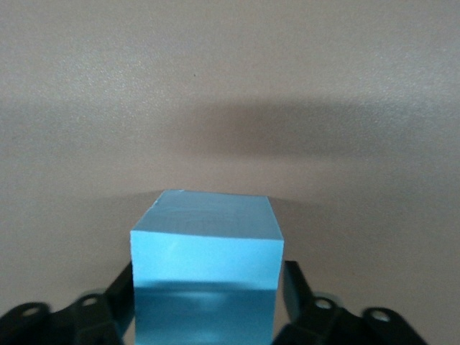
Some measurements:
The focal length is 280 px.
How far do you have to raise or lower the gripper, in its own frame, to point straight at the blue block at pixel <206, 270>? Use a full sentence. In gripper coordinates, the vertical delta from the gripper's pointing axis to the blue block at pixel <206, 270> is 30mm up.
